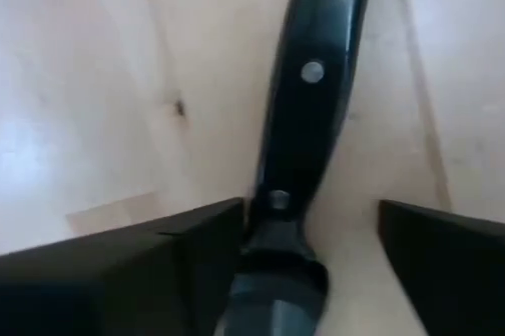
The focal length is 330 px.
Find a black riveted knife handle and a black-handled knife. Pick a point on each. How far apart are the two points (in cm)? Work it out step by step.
Black riveted knife handle: pixel (320, 35), depth ~ 7.9 cm
Black-handled knife: pixel (280, 285), depth ~ 9.6 cm
Gap in the image plane ~ 6.9 cm
Depth gap = 9.6 - 7.9 = 1.7 cm
Total distance = sqrt(gap in the image plane**2 + depth gap**2) = sqrt(6.9**2 + 1.7**2) = 7.1 cm
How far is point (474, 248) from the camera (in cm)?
6.2
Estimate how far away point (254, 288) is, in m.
0.097
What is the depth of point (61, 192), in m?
0.105
